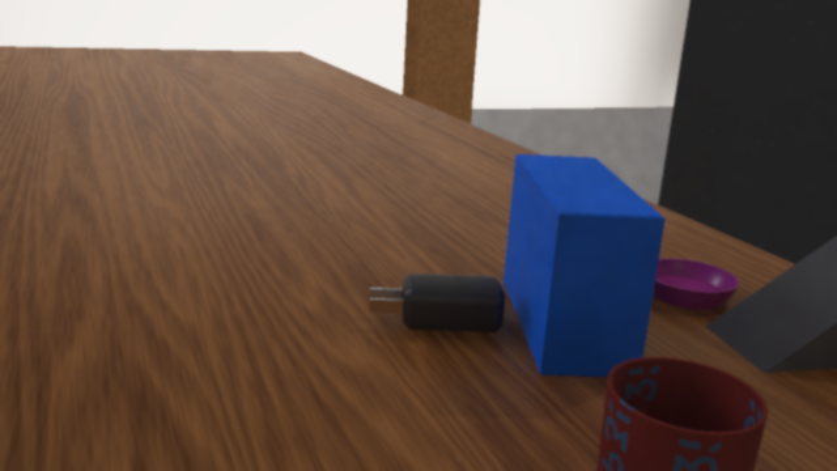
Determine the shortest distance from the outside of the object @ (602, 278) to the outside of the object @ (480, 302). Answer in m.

0.010 m

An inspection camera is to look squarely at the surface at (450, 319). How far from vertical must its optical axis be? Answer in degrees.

87 deg

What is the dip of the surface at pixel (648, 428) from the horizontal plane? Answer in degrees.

90 deg

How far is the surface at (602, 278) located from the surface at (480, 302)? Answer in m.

0.063 m

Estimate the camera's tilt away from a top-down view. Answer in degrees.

72 deg

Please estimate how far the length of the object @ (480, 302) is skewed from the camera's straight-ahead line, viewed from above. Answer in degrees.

86 deg

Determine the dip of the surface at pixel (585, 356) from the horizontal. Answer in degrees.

90 deg

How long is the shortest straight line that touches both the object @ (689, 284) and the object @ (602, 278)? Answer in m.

0.031 m

